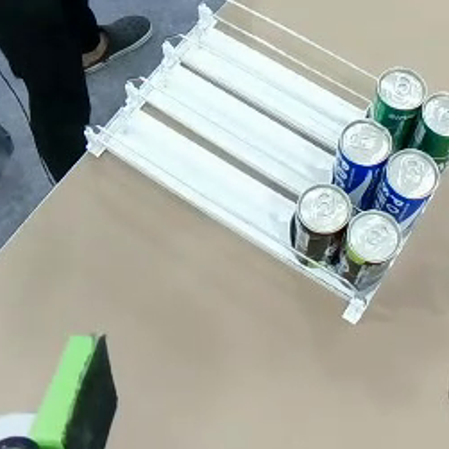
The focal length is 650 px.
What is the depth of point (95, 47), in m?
1.790
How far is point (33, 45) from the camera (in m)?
1.124
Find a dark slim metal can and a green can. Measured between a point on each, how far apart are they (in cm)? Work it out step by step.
Dark slim metal can: at (322, 215), depth ≈ 60.3 cm
Green can: at (401, 92), depth ≈ 64.7 cm
Gap in the image plane ≈ 14.6 cm
Depth gap = 64.7 - 60.3 = 4.4 cm
Distance = √(gap in the image plane² + depth gap²) = √(14.6² + 4.4²) = 15.2 cm
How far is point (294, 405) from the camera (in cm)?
63.5
